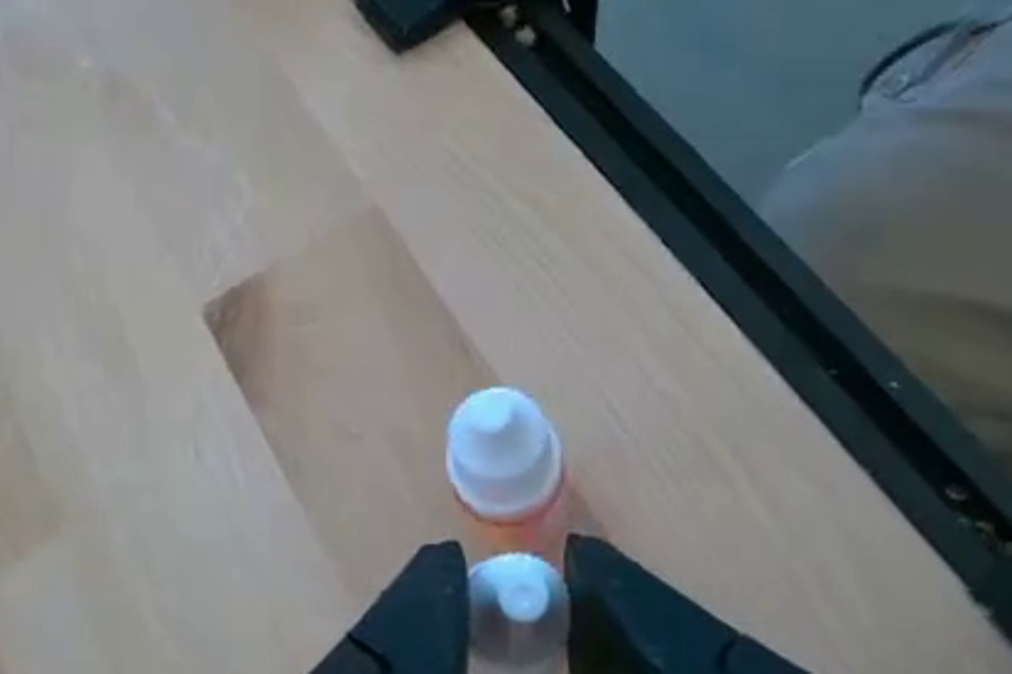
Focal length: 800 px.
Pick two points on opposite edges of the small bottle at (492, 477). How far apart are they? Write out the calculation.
Actual size ≈ 1.7 cm
Edge pixels: (449, 477), (564, 477)
Apparent size = 564 − 449 = 115 px
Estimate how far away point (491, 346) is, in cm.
16.5
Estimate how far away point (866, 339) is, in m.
0.152
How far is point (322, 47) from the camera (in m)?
0.208
